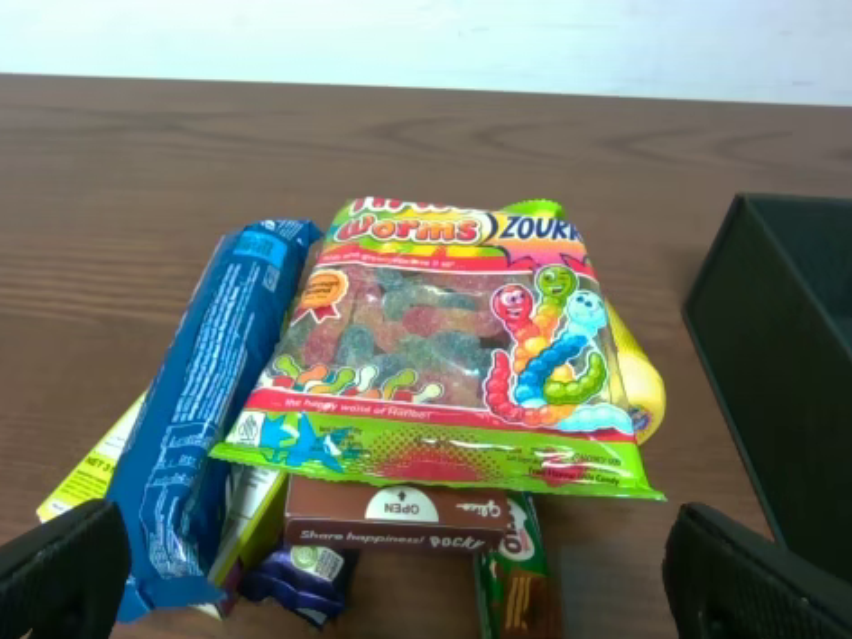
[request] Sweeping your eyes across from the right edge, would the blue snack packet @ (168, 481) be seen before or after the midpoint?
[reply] after
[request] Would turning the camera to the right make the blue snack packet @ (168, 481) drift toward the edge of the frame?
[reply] yes
